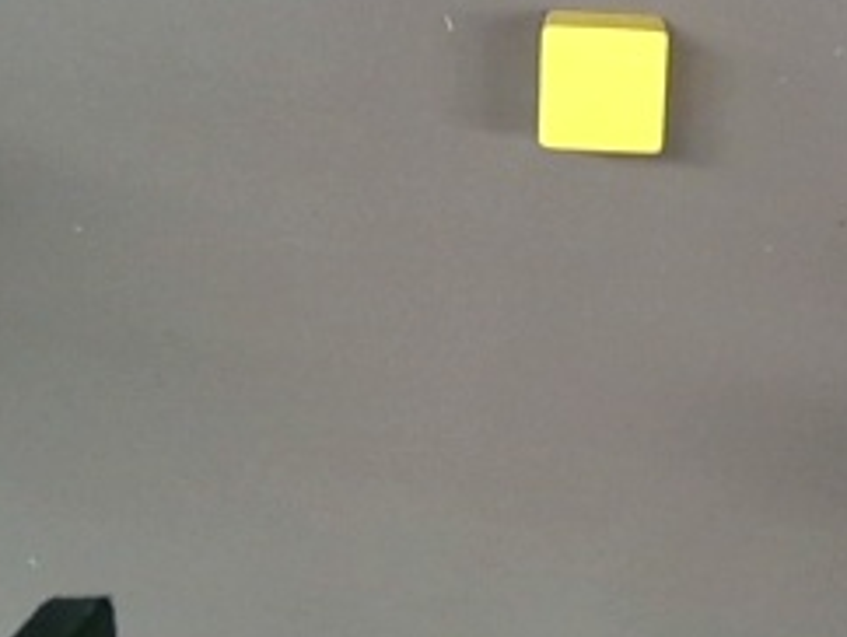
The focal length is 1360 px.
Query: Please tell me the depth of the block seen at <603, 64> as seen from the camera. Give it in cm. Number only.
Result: 53.4
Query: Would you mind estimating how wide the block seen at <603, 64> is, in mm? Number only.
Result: 50
